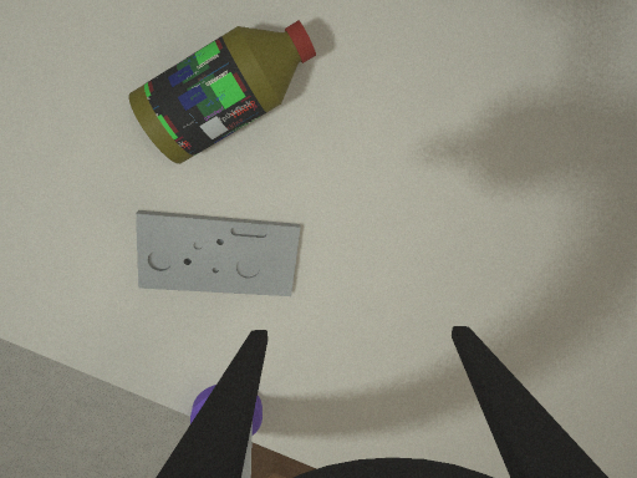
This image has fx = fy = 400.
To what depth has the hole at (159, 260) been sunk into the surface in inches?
0.2

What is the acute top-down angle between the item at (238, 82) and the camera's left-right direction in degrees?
29

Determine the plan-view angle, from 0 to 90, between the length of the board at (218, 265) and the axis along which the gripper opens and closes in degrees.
10

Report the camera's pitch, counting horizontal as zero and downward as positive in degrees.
65

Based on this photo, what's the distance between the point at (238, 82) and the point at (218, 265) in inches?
7.8

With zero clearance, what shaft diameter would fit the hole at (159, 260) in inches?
1.0

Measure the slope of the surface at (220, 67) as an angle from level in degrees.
24

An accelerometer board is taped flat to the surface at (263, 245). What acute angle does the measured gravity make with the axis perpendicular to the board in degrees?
0

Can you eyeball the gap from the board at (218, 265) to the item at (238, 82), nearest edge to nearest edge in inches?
2.5

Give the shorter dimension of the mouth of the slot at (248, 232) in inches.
0.4

